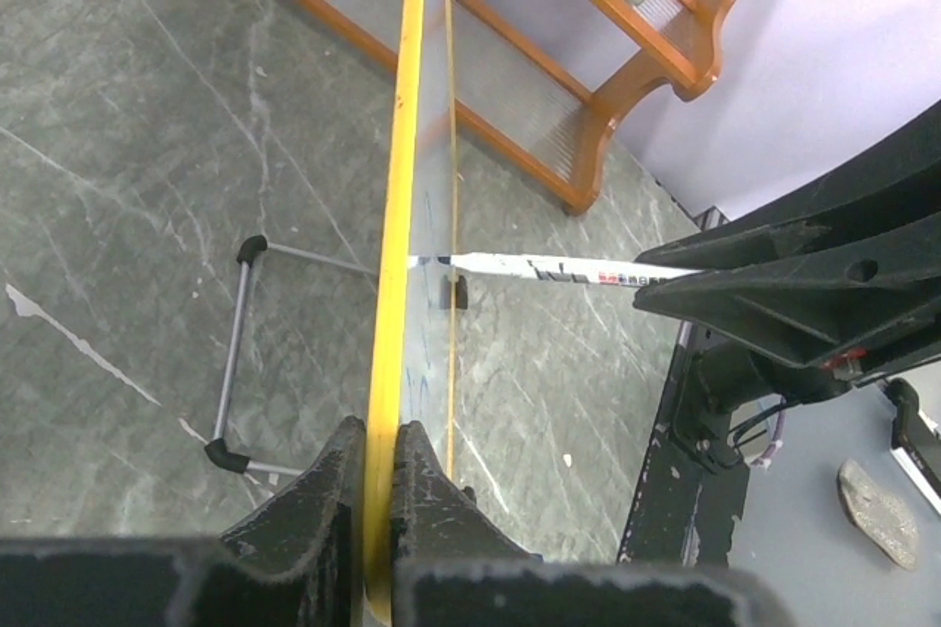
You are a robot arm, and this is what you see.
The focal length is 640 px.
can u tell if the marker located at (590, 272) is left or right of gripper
Right
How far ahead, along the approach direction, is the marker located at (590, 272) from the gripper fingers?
11.2 centimetres
